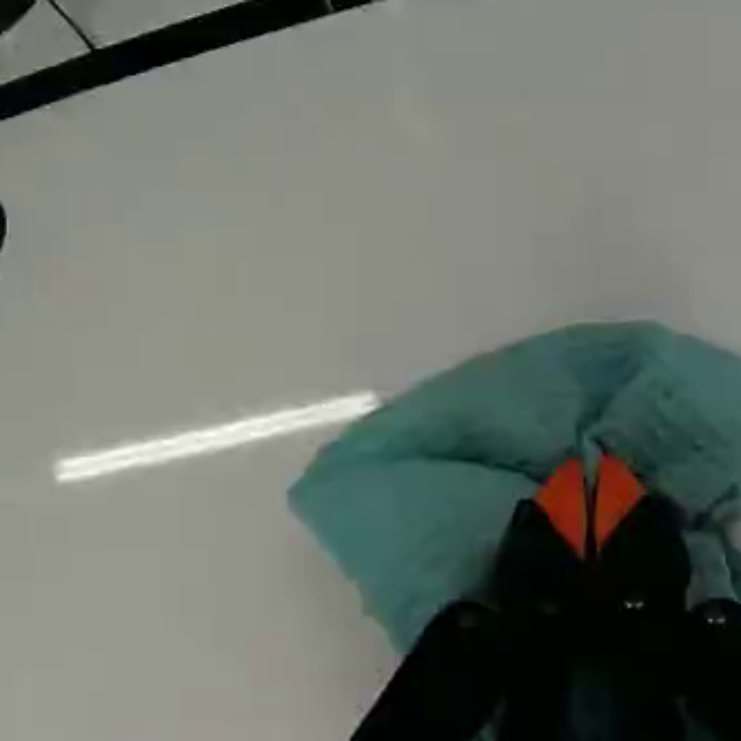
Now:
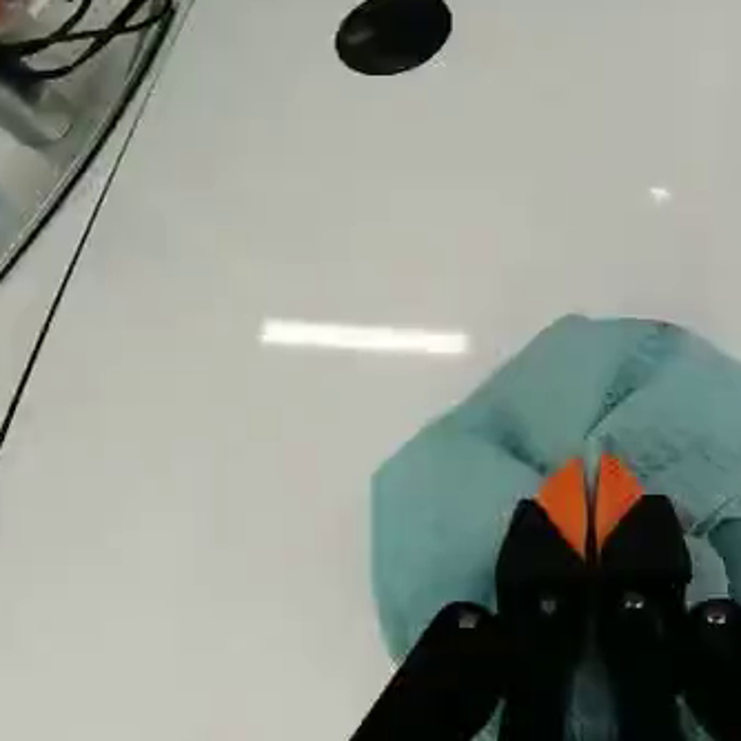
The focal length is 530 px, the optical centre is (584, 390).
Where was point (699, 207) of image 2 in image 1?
[292, 422]
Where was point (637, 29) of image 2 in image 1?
[209, 189]
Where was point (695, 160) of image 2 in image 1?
[283, 357]
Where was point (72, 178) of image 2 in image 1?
out of view
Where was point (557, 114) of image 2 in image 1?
[122, 329]
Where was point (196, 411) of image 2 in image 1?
out of view
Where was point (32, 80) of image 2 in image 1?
out of view
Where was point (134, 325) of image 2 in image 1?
out of view
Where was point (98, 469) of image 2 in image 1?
out of view
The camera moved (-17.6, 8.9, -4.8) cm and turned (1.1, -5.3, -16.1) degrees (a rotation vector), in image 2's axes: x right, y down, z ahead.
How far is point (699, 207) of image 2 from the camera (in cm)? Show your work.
Same point in image 1: (292, 422)
Lens distortion: small
With the camera's turn undone = (292, 422) rotated by (-1.1, 5.3, 16.1) degrees = (353, 358)
Parallax in x = 353 − 699 = -346 px
Pixels from centre = 353 − 584 = -231 px
Depth = (focal length × move right − pixels from centre × move ahead) / parallax = (530 × (-17.6) − (-231) × (-4.8)) / (-346) = (-9328 − 1108.8) / (-346) = -10436.8 / (-346) = 30.2 cm
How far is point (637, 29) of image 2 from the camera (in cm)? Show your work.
Same point in image 1: (209, 189)
Lens distortion: small
With the camera's turn undone = (209, 189) rotated by (-1.1, 5.3, 16.1) degrees = (343, 127)
Parallax in x = 343 − 637 = -294 px
Pixels from centre = 343 − 584 = -241 px
Depth = (focal length × move right − pixels from centre × move ahead) / parallax = (530 × (-17.6) − (-241) × (-4.8)) / (-294) = (-9328 − 1156.8) / (-294) = -10484.8 / (-294) = 35.7 cm
